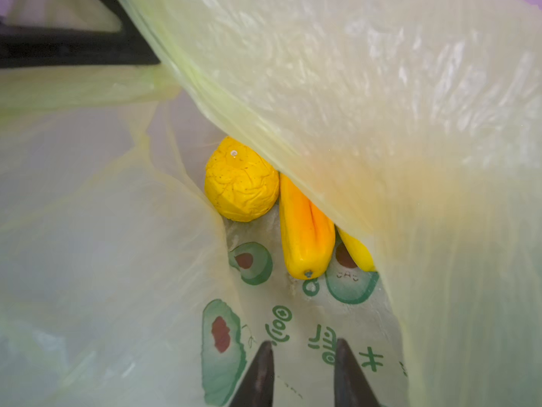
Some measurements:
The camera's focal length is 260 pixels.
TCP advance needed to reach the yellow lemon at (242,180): 13.6 centimeters
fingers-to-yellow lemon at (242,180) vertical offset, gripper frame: 1.2 centimeters up
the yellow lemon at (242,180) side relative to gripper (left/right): left
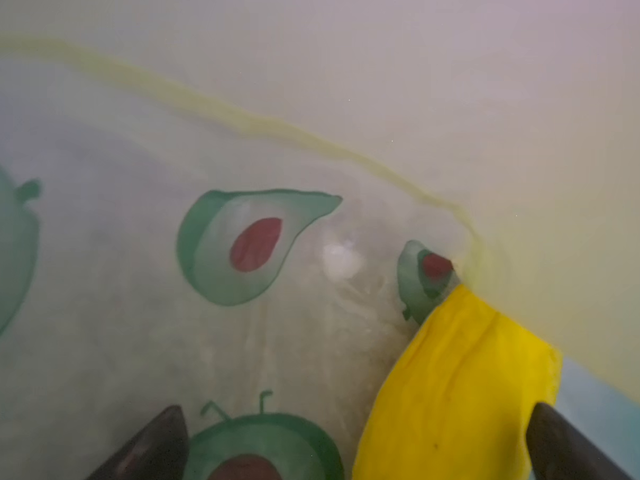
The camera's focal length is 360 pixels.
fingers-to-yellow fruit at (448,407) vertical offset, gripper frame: 0.3 centimeters up
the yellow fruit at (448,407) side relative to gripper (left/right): right
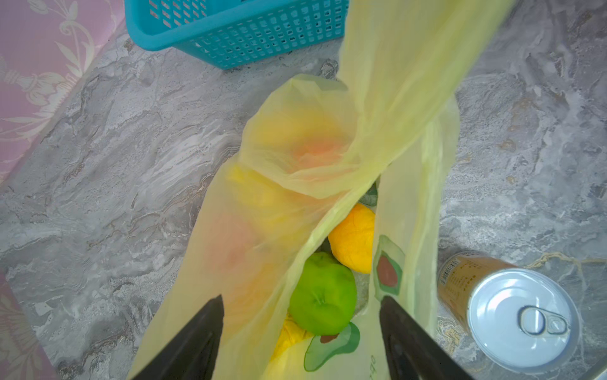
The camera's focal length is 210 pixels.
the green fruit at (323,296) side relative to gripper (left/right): right
